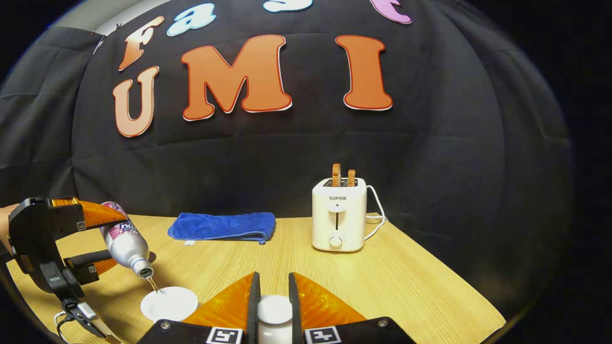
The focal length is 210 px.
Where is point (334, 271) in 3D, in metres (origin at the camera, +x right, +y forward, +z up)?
(0.062, 0.342, -0.214)

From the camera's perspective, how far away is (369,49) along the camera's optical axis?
50.1cm

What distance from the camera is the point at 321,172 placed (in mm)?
615

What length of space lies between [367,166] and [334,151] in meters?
0.115

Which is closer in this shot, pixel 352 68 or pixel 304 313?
pixel 304 313

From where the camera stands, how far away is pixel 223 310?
0.080 m

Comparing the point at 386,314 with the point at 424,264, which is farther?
the point at 424,264

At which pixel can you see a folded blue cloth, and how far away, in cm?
(222,228), 52.9 cm

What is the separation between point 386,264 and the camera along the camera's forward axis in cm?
34.7

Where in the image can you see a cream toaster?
(337, 223)

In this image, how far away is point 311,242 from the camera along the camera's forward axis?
489 mm

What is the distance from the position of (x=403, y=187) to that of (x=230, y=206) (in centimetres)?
58.8

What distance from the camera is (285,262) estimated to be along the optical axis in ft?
1.278

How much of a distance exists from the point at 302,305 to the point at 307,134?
0.537 meters

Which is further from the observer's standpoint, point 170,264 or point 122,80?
point 122,80

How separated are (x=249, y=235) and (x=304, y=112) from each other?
0.425 meters

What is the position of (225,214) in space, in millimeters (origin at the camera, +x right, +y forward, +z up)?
(-280, 647, -170)

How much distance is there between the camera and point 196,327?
5.3 cm

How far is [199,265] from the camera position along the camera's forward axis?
0.350 m
